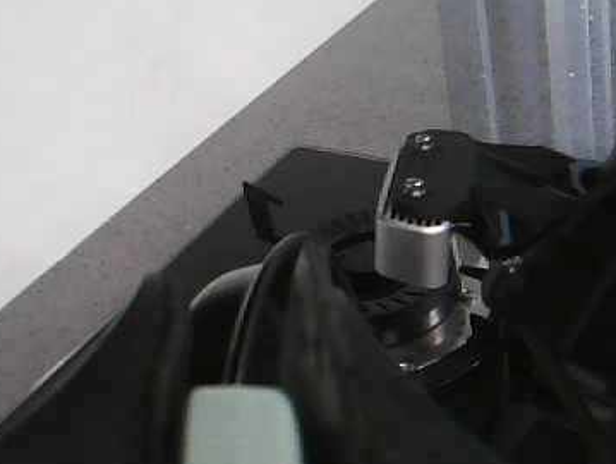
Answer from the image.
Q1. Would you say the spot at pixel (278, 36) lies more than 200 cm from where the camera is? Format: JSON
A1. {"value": false}

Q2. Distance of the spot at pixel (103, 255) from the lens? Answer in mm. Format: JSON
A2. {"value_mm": 693}

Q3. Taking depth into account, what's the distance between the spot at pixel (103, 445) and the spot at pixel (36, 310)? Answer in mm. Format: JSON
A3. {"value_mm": 608}

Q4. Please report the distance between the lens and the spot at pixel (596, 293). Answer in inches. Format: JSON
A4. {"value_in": 11.1}

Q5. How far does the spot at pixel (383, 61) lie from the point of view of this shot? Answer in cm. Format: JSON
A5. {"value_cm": 88.1}

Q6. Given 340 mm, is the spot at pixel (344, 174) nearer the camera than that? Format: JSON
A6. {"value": false}

